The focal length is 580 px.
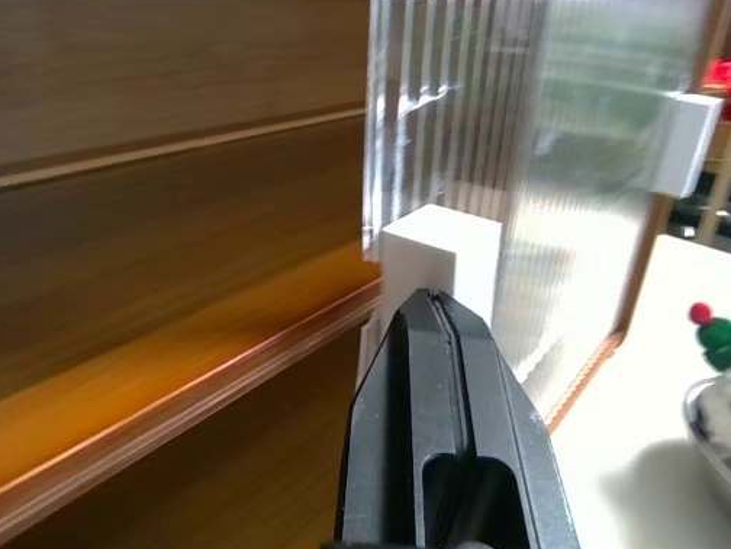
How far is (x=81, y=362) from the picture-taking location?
177 millimetres

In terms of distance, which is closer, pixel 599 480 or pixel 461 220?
pixel 461 220

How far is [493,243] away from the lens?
0.397ft

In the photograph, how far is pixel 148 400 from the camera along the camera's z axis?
0.590ft

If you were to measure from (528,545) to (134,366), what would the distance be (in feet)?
0.49

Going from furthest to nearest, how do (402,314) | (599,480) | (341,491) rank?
(599,480)
(402,314)
(341,491)

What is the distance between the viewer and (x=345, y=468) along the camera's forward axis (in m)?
0.07

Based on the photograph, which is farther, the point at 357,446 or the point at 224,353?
the point at 224,353

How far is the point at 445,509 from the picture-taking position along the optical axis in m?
0.07

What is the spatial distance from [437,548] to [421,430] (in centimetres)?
1.6

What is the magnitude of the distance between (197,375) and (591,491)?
9.82 inches

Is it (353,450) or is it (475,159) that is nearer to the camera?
(353,450)

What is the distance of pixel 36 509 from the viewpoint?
0.16m

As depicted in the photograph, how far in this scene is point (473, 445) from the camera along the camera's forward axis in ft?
0.23

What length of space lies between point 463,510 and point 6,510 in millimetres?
135

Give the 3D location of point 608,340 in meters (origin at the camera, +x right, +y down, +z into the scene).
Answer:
(0.177, 0.048, 0.408)

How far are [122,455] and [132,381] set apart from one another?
0.02 meters

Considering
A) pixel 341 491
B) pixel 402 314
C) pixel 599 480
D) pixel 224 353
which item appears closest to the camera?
pixel 341 491

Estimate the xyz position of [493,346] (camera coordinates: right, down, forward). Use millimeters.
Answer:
(20, 11, 88)

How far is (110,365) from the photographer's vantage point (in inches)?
7.10

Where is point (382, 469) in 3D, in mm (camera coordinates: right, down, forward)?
(2, 23, 67)

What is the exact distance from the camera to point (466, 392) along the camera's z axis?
0.08 m
